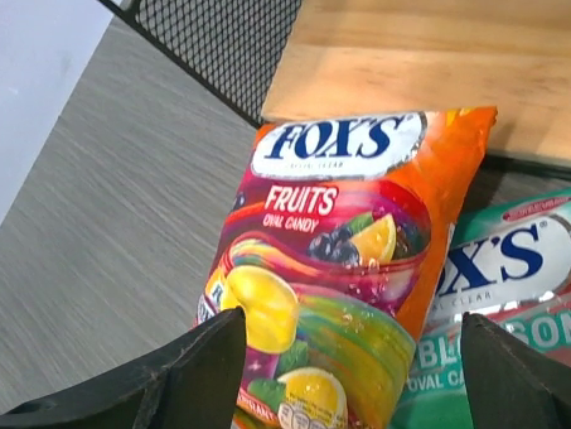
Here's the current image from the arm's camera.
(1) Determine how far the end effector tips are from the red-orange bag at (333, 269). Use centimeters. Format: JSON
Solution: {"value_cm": 2.9}
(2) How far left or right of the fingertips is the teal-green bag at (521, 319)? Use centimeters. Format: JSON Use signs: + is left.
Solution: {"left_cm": -5.6}
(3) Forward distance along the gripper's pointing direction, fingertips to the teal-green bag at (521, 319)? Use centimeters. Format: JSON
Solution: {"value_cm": 0.9}
